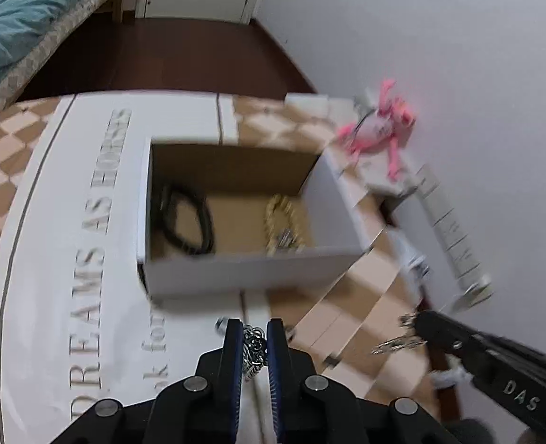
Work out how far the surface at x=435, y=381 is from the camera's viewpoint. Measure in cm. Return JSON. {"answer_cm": 66.7}
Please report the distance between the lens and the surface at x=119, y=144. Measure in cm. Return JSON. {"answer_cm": 30.7}
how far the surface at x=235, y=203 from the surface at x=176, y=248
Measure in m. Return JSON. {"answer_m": 0.083}
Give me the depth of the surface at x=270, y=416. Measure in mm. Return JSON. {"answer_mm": 194}
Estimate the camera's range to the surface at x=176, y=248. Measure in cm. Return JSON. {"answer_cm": 25.1}
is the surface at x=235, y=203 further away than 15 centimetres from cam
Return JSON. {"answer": true}
